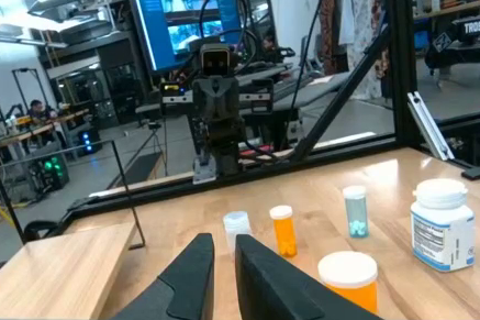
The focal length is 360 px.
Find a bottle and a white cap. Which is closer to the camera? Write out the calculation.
Bottle: pixel (443, 233), depth ≈ 33.7 cm
White cap: pixel (347, 269), depth ≈ 28.3 cm
Compare the depths: 28.3 < 33.7
Answer: white cap
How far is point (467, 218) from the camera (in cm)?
33.0
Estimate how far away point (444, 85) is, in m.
4.47
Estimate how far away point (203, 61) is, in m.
0.59
